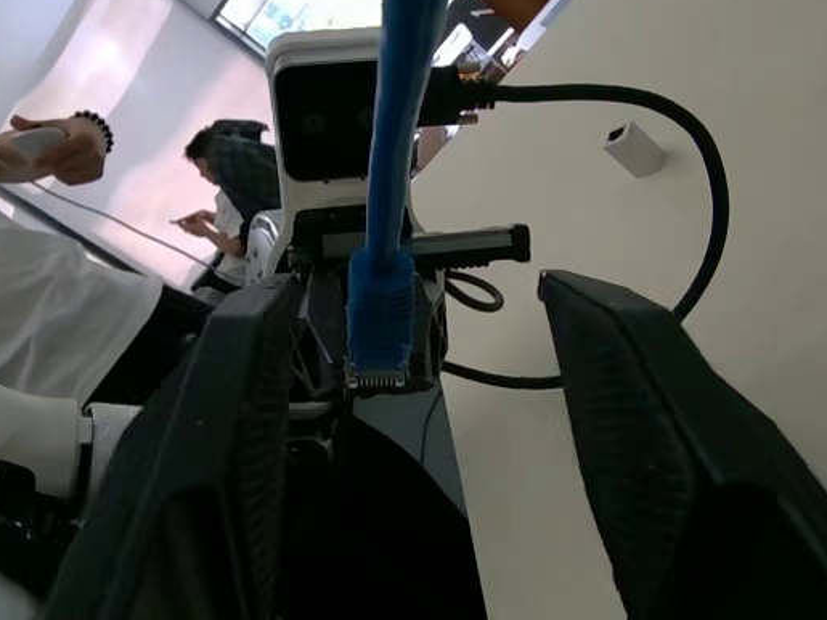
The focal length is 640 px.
If you measured the small white block with a tape, what would you get along its longest side?
A) 3.1 in
B) 1.5 in
Answer:
B) 1.5 in
the small white block, width
A) 3.2 in
B) 1.4 in
C) 0.9 in
D) 2.1 in
Answer:
C) 0.9 in
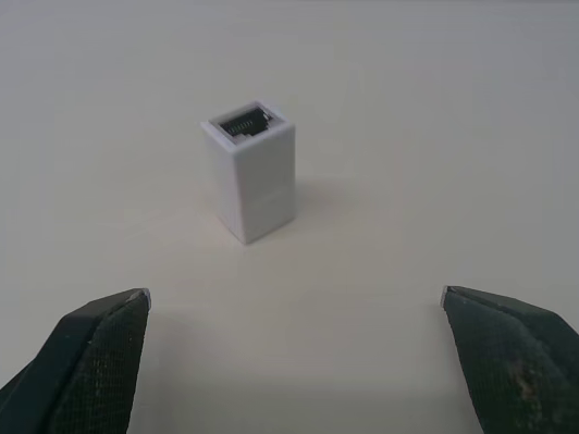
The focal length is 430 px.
If you measured the white coupler with a tape, what would you get along its longest side?
A) 0.7 in
B) 3.2 in
C) 1.5 in
D) 0.3 in
Answer:
C) 1.5 in
the white coupler, width
A) 1.6 in
B) 0.9 in
Answer:
B) 0.9 in
